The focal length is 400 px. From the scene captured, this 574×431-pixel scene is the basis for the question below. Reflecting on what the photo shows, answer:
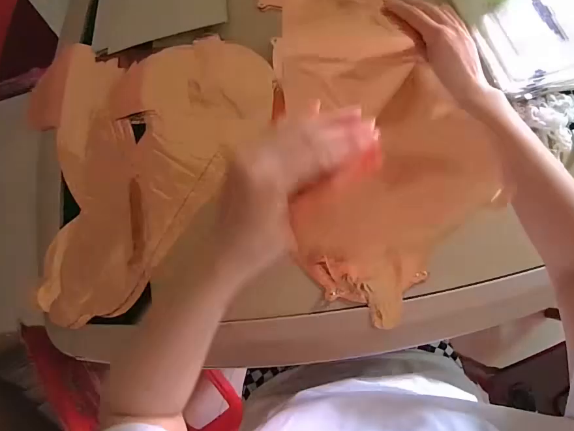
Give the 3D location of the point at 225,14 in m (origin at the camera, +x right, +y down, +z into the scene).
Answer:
(-0.097, -0.284, 0.523)

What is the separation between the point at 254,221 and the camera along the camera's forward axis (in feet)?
0.80

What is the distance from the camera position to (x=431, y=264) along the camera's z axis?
1.439 ft

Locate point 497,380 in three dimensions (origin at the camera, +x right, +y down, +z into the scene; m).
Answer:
(0.441, 0.385, 0.746)

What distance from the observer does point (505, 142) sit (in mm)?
338

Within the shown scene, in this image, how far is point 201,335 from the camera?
316 millimetres

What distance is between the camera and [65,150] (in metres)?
0.52

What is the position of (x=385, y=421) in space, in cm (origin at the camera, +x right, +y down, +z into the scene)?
(8.4, 19.8, 33.6)

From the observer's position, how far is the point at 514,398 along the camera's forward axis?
69.5 centimetres

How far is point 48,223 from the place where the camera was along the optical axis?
0.50m

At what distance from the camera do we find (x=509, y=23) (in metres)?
0.48

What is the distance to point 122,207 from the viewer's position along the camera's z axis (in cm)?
50.0
